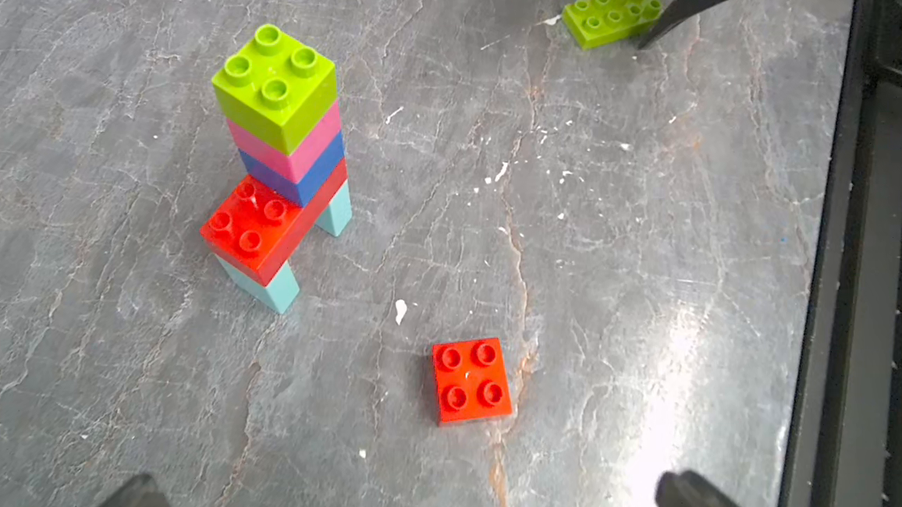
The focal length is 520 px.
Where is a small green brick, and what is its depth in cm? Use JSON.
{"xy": [278, 81], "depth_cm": 18.1}
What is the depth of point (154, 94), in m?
0.324
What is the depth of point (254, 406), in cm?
24.5
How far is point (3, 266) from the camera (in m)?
0.271
